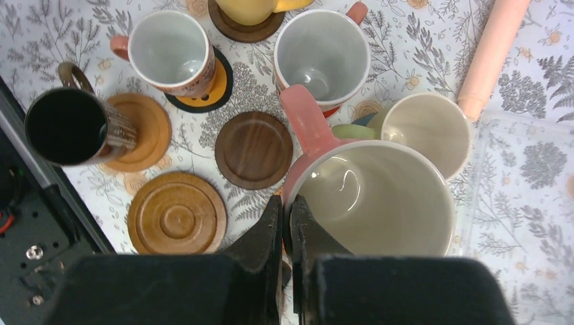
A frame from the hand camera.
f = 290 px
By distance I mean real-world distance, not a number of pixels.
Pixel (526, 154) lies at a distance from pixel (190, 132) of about 41.4cm.
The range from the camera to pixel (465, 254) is 35.8cm.
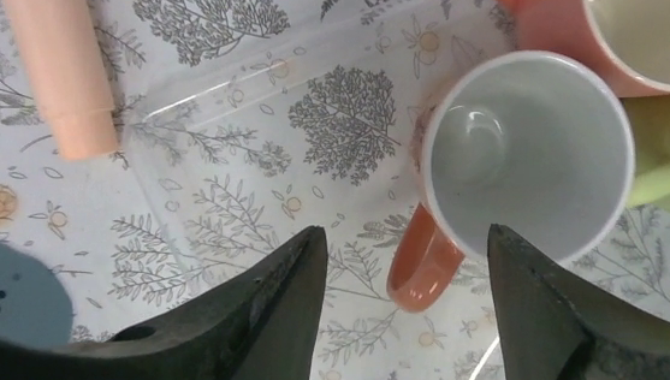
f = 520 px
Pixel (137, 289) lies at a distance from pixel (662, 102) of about 27.5cm.
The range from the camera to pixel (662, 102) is 21.5cm.
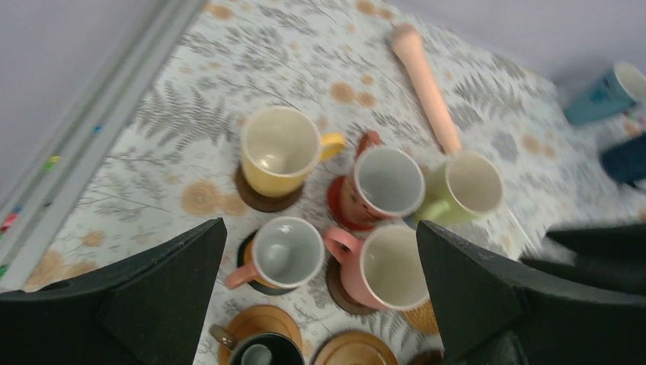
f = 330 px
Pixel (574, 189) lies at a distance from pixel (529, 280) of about 63.3cm.
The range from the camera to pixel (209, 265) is 12.8cm.
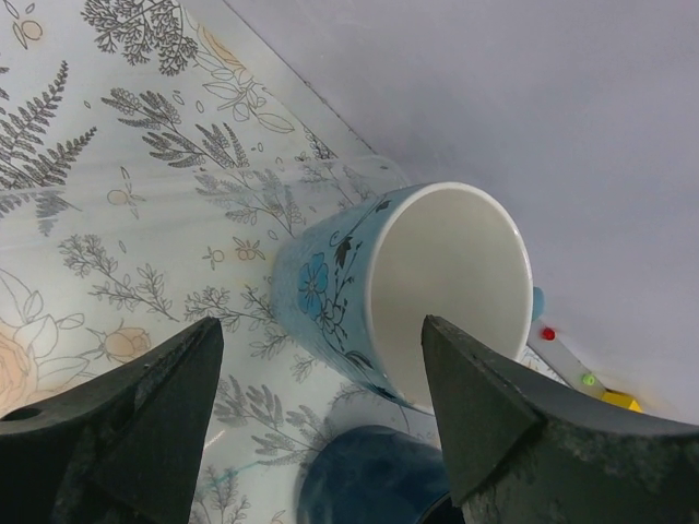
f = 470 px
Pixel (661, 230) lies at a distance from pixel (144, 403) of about 22.7cm.
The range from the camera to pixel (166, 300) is 21.4cm.
